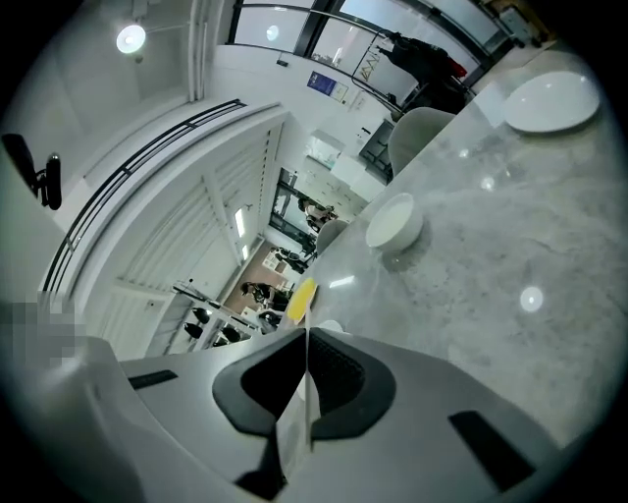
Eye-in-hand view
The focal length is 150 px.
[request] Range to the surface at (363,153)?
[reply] approximately 2.26 m
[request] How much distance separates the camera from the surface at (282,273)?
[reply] approximately 4.49 m
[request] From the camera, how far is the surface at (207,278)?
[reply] approximately 3.75 m
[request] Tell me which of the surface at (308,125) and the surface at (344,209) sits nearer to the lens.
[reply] the surface at (308,125)
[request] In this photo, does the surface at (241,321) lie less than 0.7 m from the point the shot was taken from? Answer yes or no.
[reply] no
